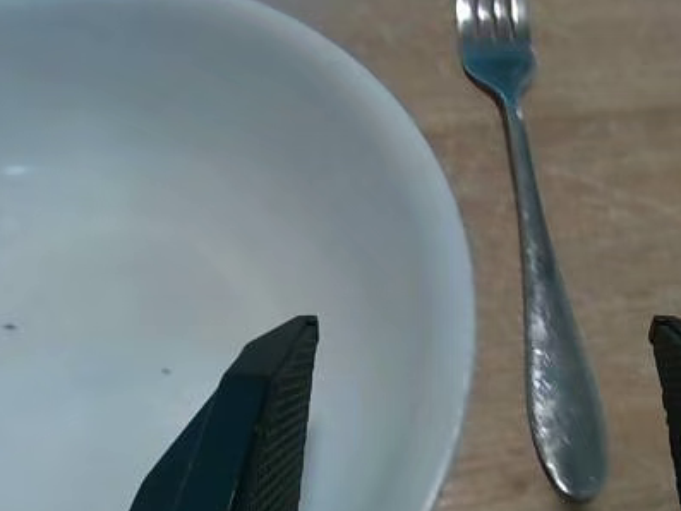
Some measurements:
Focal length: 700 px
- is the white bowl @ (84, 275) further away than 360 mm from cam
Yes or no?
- No
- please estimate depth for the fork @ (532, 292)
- Maybe 16.1 cm.
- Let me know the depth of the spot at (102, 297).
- About 15.8 cm from the camera.
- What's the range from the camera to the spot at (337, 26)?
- Roughly 20.6 cm.
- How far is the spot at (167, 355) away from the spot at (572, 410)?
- approx 8.7 cm
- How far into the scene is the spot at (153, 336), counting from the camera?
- Roughly 15.4 cm.
